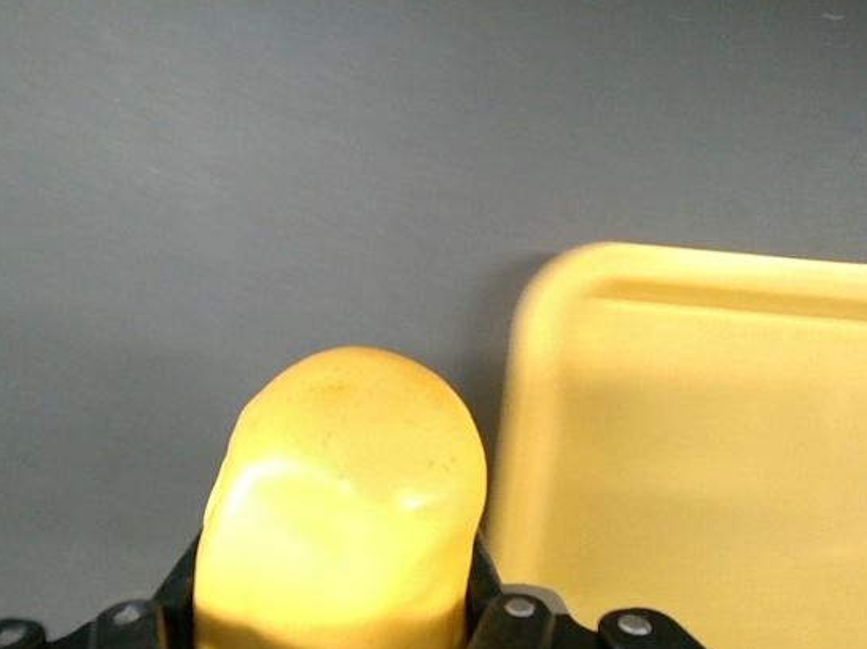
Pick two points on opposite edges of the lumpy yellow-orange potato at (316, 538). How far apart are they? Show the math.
Real size ≈ 5.5 cm
Edges: (203, 518), (470, 565)
Size in the image = sqrt((470 - 203)^2 + (565 - 518)^2) = 271 px
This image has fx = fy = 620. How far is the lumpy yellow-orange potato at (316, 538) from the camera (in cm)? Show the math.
Depth = focal length * real size / size in the image = 620 * 5.5 / 271 = 12.6 cm
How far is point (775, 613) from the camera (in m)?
0.282
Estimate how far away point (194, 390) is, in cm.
28.0
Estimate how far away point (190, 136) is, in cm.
26.4
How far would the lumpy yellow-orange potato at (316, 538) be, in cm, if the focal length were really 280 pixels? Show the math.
Depth = focal length * real size / size in the image = 280 * 5.5 / 271 = 5.7 cm
